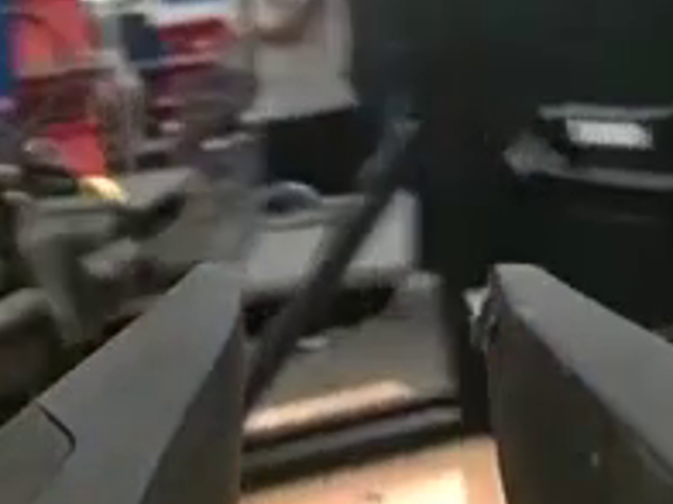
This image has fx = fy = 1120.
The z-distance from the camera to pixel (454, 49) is 33 inches.
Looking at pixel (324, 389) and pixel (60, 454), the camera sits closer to pixel (60, 454).
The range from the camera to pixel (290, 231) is 55 inches.
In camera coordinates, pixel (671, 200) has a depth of 38 inches.
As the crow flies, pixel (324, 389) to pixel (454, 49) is 13 inches.
